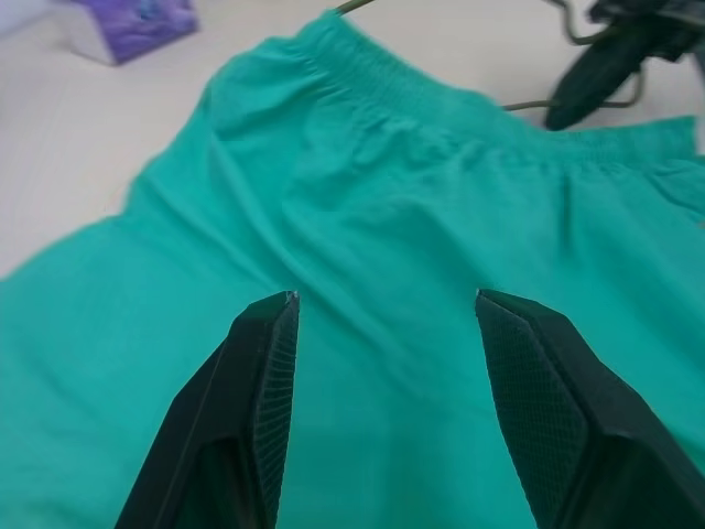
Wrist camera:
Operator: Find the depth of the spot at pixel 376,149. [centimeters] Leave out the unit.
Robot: 25.6
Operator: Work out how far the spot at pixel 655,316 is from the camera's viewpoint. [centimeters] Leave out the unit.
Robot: 19.2
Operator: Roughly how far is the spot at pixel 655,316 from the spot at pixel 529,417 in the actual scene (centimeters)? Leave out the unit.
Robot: 15.7
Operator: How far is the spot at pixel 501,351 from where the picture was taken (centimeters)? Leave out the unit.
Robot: 8.8
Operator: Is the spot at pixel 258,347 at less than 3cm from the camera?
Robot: No
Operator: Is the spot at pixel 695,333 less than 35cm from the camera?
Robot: Yes
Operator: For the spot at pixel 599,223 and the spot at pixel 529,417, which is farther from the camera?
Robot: spot at pixel 599,223
